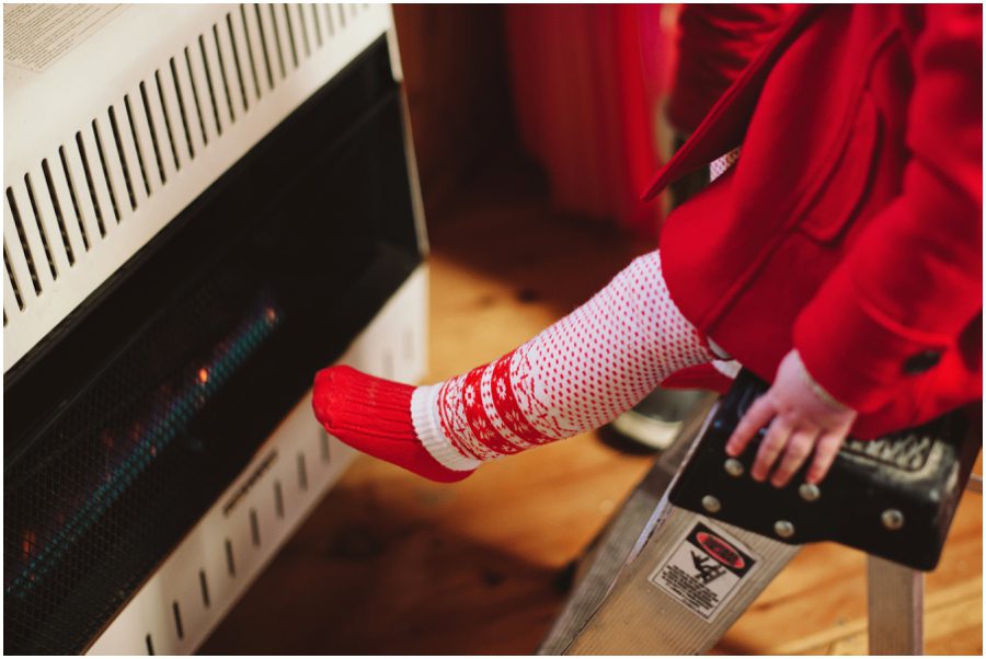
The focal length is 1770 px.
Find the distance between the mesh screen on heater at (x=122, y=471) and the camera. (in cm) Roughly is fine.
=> 128
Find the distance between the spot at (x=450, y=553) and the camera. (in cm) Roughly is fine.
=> 155
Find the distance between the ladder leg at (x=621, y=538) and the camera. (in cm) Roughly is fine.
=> 130
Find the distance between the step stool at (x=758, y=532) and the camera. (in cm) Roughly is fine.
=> 106
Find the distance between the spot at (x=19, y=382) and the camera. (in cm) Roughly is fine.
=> 117
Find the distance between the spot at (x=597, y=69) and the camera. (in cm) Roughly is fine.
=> 178
